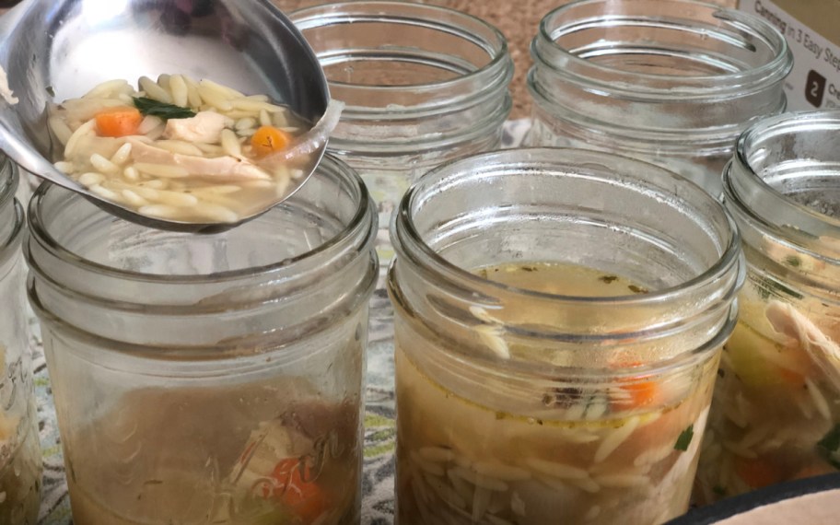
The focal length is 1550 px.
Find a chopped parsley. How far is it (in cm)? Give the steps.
Pixel: (161, 109)
Opposite edges: (134, 103), (194, 115)
Size in pixels = √((194 - 134)² + (115 - 103)²) = 61 px
Real size ≈ 1.6 cm
Depth = focal length × real size / size in pixels = 1550 × 1.6 / 61 = 40.7 cm
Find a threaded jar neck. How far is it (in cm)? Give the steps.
Pixel: (571, 234)
Opposite edges: (391, 237), (740, 273)
Size in pixels = √((740 - 391)² + (273 - 237)²) = 351 px
Real size ≈ 9.1 cm
Depth = focal length × real size / size in pixels = 1550 × 9.1 / 351 = 40.2 cm
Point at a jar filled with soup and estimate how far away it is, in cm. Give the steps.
Pixel: (209, 357)
Opposite edges: (46, 355), (361, 357)
Size in pixels = √((361 - 46)² + (357 - 355)²) = 315 px
Real size ≈ 7.8 cm
Depth = focal length × real size / size in pixels = 1550 × 7.8 / 315 = 38.4 cm
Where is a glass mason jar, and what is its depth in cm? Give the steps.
Pixel: (556, 339)
Opposite edges: (507, 521), (606, 154)
Size in pixels = √((606 - 507)² + (521 - 154)²) = 380 px
Real size ≈ 9.3 cm
Depth = focal length × real size / size in pixels = 1550 × 9.3 / 380 = 37.9 cm
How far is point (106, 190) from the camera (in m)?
0.385
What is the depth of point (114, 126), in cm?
40.9
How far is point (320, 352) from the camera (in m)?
0.391
